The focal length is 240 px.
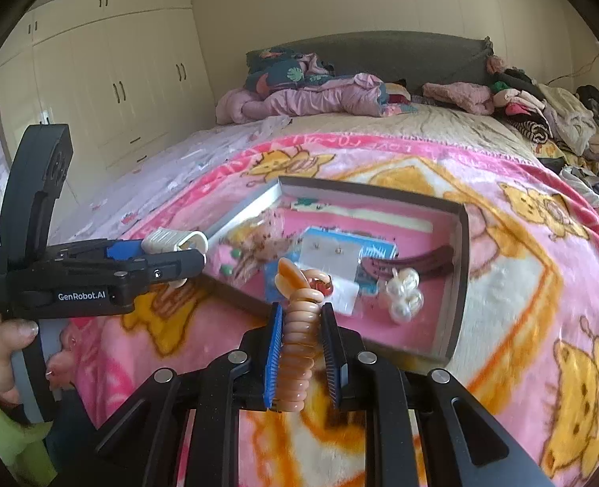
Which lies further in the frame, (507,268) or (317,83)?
(317,83)

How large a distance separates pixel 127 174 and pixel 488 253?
1.504 metres

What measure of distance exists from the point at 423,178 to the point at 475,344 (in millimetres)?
346

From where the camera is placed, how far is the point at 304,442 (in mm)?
138

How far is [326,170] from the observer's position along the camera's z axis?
49.1cm

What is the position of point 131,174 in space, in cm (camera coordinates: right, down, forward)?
(-86.2, -36.2, 100.3)

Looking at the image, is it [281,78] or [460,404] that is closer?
[460,404]

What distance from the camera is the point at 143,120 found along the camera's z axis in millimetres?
1785

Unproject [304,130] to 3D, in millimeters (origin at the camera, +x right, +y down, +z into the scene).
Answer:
(20, -467, 931)

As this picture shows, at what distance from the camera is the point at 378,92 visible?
958 millimetres

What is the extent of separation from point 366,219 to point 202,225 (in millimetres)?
264

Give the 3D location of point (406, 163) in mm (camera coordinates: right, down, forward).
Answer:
(235, -177, 479)

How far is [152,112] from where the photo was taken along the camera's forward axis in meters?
1.844

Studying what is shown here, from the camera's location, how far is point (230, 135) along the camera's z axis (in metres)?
1.058

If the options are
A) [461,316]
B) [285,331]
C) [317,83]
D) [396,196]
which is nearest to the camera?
[285,331]

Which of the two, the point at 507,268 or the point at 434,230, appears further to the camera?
the point at 434,230

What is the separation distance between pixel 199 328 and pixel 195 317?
19mm

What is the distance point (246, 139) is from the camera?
0.923 m

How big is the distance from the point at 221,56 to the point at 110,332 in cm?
294.2

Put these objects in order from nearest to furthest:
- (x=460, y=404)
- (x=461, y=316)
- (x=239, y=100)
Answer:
(x=460, y=404) → (x=461, y=316) → (x=239, y=100)

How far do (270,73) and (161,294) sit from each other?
4.665ft

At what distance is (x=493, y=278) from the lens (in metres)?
0.210

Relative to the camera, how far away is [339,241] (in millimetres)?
254
